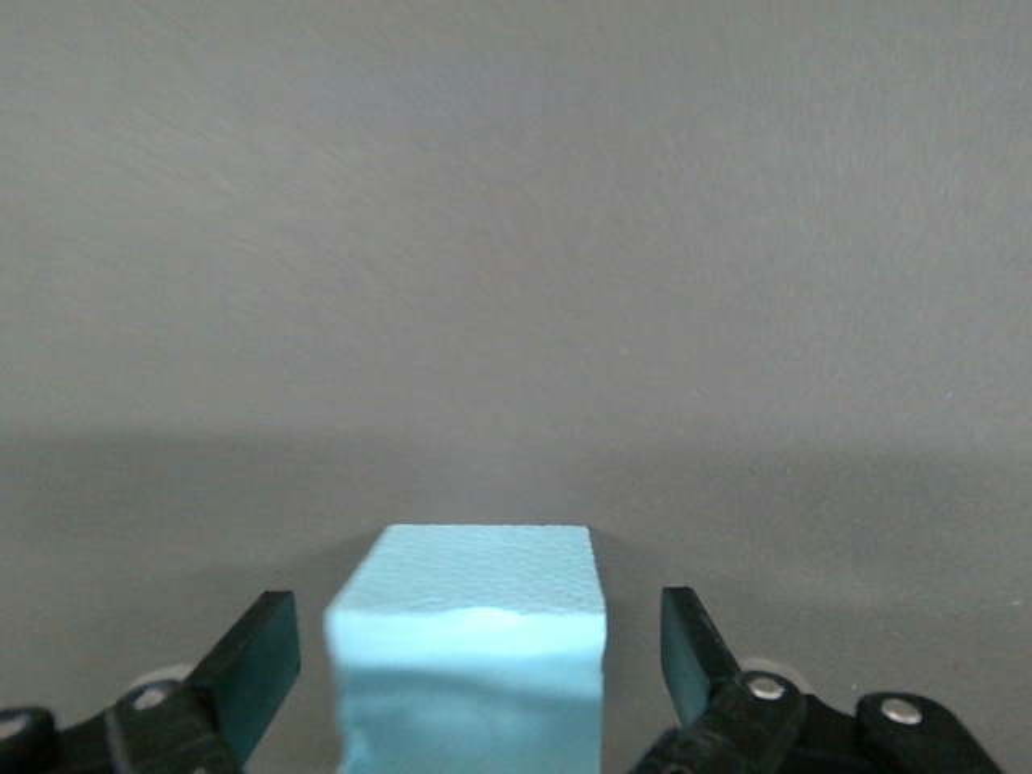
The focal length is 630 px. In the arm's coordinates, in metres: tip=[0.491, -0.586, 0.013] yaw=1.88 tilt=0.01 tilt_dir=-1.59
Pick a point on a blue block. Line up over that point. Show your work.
Blue block: at (468, 629)
Going straight down, the gripper lands at: (481, 630)
Gap right in the image ≈ -0.001 m
Gap up in the image ≈ 0.015 m
Image right, in the arm's axes = (cos(yaw), sin(yaw)) = (cos(1.88), sin(1.88)) = (-0.304, 0.953)
Image up, in the arm's axes = (-sin(yaw), cos(yaw)) = (-0.953, -0.304)
Move = gap right · image right + gap up · image up = -0.001 · (-0.304, 0.953) + 0.015 · (-0.953, -0.304) = (-0.014, -0.006) m
Goal = tip + move = (0.491, -0.586) + (-0.014, -0.006) = (0.477, -0.592) m
Distance to move = √((-0.014)² + (-0.006)²) = 0.015 m
Lined up before the move (within 0.02 m)? 0.015 < 0.02, so yes
